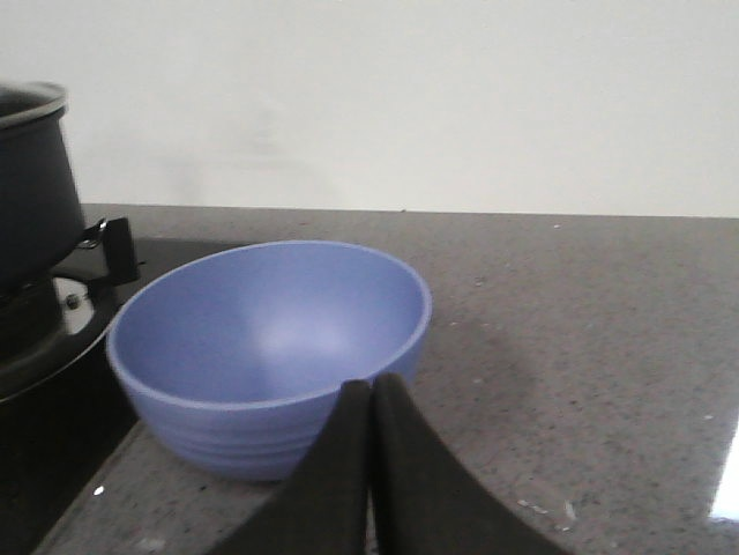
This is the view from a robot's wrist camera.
The picture puts pixel (139,41) at a depth of 55.3 centimeters.
Between pixel (97,534) and pixel (681,69), the lens is nearest to pixel (97,534).
The picture puts pixel (457,383) at a depth of 33.0 centimeters.
Pixel (47,450) appears at a camera distance of 29.0 centimeters.
The distance between the lens and pixel (266,523) is 6.7 centimeters.
The camera is separated from pixel (127,180) by 62.5 centimeters.
distance from pixel (127,180) to pixel (681,69) is roughly 55.6 centimeters
